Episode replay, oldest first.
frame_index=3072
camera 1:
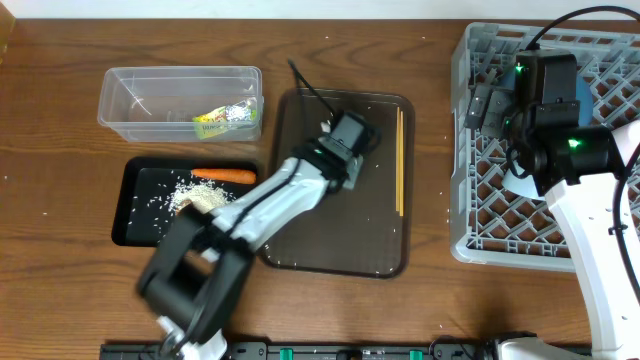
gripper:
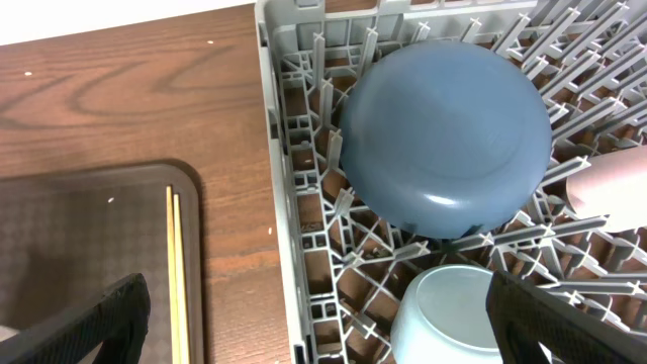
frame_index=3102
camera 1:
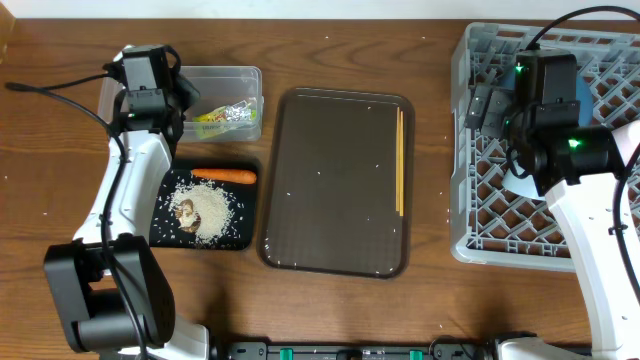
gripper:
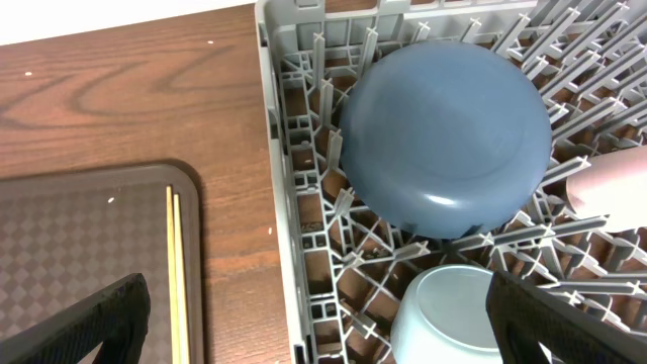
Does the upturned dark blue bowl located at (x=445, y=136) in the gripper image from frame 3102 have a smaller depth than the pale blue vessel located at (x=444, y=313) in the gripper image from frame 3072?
nope
